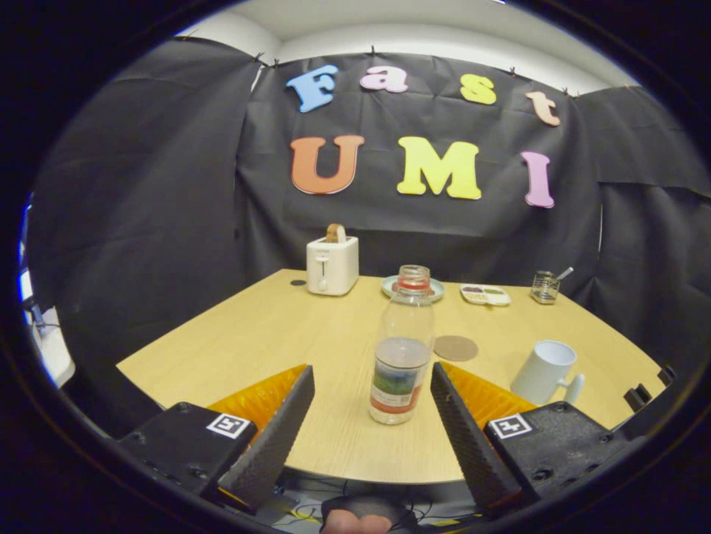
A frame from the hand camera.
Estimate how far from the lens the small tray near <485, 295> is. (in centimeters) 66.2 cm.
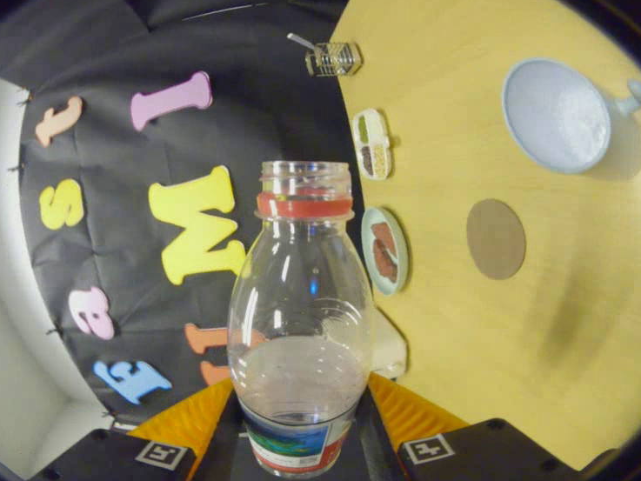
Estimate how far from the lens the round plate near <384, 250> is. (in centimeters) 59.2 cm.
